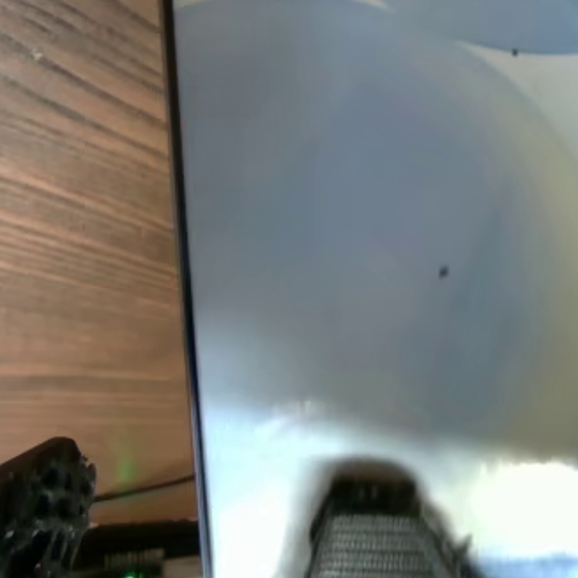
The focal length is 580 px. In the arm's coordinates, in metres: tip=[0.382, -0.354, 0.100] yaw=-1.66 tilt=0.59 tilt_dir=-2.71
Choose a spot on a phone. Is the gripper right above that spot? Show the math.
Phone: at (448, 105)
Spot straight below the gripper: (358, 453)
Error right in the picture: about 0.021 m
Error up in the picture: about 0.047 m
Picture right, in the arm's axes = (cos(yaw), sin(yaw)) = (cos(-1.66), sin(-1.66)) = (-0.089, -0.996)
Picture up, in the arm's axes = (-sin(yaw), cos(yaw)) = (0.996, -0.089)
Move = error right * picture right + error up * picture up = 0.021 * (-0.089, -0.996) + 0.047 * (0.996, -0.089) = (0.045, -0.025) m
Goal = tip + move = (0.382, -0.354) + (0.045, -0.025) = (0.427, -0.379) m
Length of the move = sqrt(0.045^2 + (-0.025)^2) = 0.051 m
Lined up (within 0.02 m)? 0.051 >= 0.02, so no
